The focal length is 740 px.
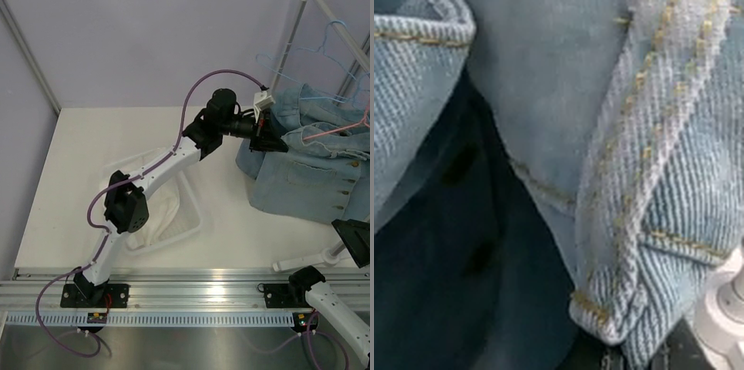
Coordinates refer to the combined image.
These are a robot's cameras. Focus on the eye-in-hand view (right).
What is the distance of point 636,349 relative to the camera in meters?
0.11

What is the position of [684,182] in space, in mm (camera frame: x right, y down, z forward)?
(19, 0, 113)

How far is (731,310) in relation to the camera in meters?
0.51

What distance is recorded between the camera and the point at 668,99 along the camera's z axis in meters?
0.11

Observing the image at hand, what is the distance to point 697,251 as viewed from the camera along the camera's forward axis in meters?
0.11

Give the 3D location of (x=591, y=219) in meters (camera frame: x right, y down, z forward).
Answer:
(0.005, 0.005, 0.115)

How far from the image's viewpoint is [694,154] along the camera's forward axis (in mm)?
113

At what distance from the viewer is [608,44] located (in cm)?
12.0

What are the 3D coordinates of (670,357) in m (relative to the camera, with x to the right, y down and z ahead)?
(0.016, 0.025, 0.107)

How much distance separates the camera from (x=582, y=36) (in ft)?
0.40

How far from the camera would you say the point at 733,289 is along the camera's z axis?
507mm

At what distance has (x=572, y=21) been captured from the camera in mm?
124
